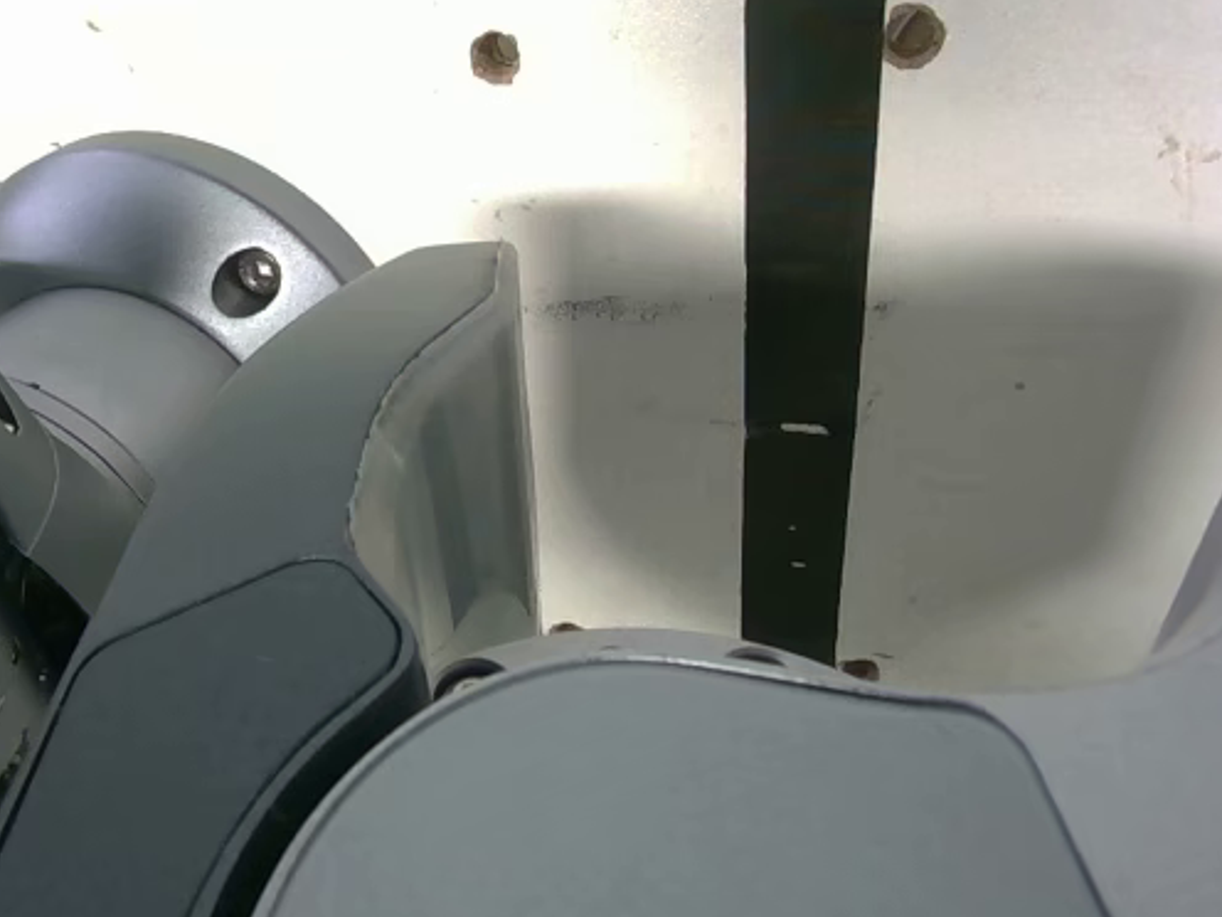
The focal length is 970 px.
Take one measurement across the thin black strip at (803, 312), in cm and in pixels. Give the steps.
Actual span ≈ 1.9 cm
Opposite edges: (747, 309), (862, 317)
Span in the image = √((862 - 747)² + (317 - 309)²) = 115 px
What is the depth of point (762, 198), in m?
0.159
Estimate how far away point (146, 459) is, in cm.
15.1
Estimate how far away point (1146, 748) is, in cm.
5.4
